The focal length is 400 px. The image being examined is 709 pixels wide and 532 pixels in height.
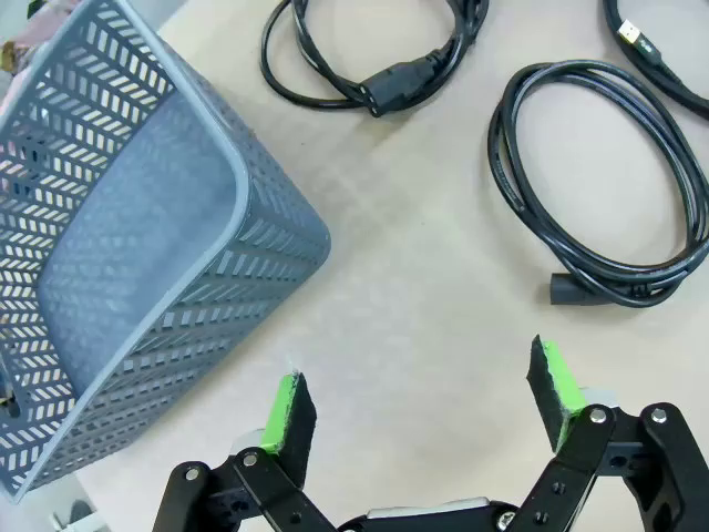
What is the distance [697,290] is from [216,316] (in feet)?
0.94

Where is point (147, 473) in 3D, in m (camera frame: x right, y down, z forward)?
(-0.181, 0.174, 0.285)

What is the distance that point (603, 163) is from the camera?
213 millimetres

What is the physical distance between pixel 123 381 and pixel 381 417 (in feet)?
0.50

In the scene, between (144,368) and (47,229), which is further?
(47,229)

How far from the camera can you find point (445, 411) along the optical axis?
23.1cm

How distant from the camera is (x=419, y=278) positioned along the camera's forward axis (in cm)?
23.9

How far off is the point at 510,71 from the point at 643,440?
0.23 meters

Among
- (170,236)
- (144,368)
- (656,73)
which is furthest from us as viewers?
(170,236)

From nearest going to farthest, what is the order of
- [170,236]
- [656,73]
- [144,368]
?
[144,368] < [656,73] < [170,236]

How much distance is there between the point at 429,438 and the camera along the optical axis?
232 mm

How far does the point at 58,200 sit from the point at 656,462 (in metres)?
0.42

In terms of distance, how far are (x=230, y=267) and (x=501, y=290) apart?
0.15m

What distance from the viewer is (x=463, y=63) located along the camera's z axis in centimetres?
23.8

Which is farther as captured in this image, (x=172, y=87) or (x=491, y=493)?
(x=172, y=87)

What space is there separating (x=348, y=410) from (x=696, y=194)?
0.27 m

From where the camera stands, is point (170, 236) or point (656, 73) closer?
point (656, 73)

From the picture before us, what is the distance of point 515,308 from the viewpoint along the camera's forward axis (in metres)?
0.22

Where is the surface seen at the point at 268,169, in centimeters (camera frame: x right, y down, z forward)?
(-4.8, -5.6, 21.0)

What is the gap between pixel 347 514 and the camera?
0.24m

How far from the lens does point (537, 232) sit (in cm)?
19.5

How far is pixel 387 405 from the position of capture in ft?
0.79

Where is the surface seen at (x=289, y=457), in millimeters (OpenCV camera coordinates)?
(-19, 52, 105)
